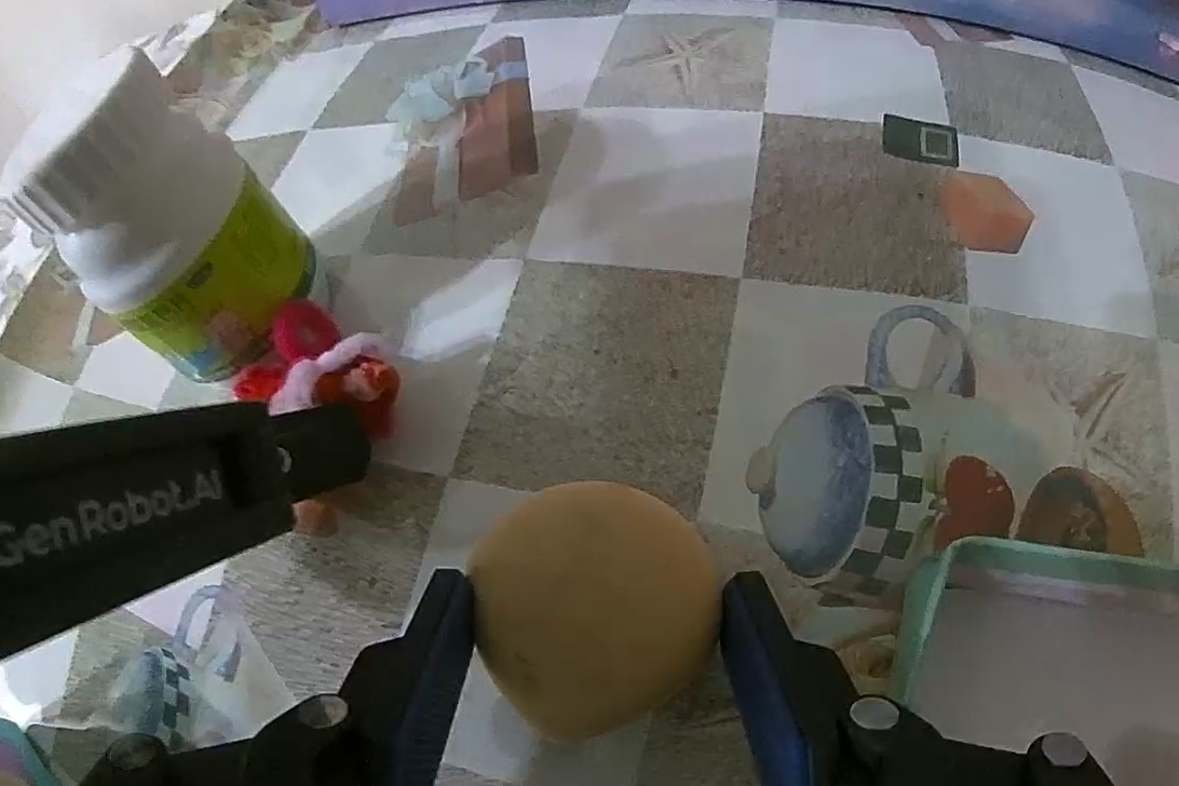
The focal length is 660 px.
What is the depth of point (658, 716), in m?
0.127
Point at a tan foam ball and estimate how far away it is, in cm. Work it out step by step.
Location: (598, 593)
Edge pixels: (484, 662), (702, 541)
Size in pixels = sqrt((702 - 484)^2 + (662 - 541)^2) = 249 px
Real size: about 4.5 cm
Depth = focal length * real size / size in pixels = 660 * 4.5 / 249 = 11.9 cm
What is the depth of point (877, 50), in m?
0.198
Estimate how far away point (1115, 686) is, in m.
0.101
